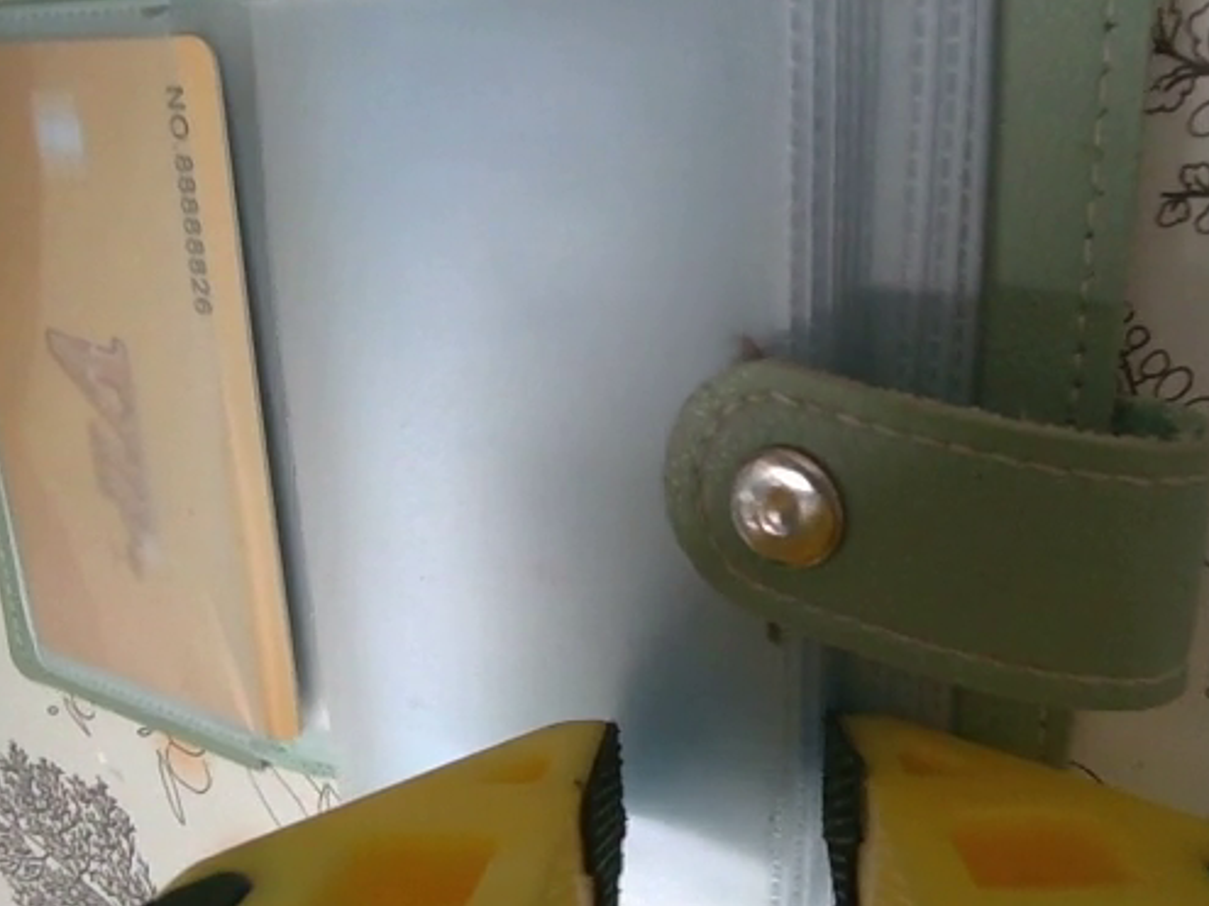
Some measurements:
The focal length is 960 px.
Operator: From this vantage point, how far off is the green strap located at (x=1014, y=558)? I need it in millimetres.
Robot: 68 mm
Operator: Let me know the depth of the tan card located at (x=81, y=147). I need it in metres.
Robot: 0.108 m
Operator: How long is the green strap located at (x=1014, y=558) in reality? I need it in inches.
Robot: 1.6 in
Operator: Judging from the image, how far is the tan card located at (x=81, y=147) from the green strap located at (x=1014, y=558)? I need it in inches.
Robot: 4.3 in
